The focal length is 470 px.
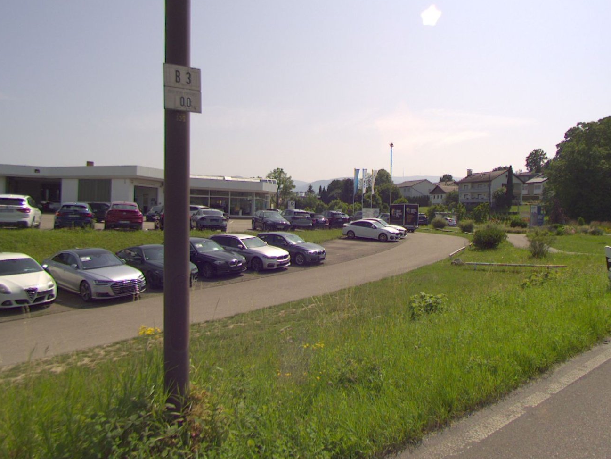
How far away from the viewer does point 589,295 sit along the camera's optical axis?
7911mm

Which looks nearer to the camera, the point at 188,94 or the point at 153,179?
the point at 188,94

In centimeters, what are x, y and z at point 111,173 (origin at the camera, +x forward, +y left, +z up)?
(5049, 2088, 579)

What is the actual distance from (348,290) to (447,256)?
10170mm

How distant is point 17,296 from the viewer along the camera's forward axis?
14.2m

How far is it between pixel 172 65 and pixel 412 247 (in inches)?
1118

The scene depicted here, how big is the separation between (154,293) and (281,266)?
6954mm

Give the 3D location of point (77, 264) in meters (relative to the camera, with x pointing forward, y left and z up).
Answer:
(16.47, 7.93, -1.17)

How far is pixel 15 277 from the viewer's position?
1460 centimetres

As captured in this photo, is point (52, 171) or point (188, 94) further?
point (52, 171)

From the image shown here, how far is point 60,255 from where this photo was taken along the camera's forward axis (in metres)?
17.6

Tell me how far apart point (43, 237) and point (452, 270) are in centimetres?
1787

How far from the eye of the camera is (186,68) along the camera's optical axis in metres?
2.66

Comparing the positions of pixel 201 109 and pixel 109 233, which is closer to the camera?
pixel 201 109

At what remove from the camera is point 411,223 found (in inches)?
1774

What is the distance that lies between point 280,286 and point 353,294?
3313 mm

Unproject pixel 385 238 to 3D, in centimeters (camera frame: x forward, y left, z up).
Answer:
(3454, -589, -65)

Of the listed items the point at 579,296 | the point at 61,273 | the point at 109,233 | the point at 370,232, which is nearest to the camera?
the point at 579,296

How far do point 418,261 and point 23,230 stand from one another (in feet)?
60.3

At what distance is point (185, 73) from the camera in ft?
8.63

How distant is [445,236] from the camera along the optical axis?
125 ft

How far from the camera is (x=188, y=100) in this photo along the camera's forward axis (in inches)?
104

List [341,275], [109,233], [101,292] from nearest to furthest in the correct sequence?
[101,292] < [341,275] < [109,233]
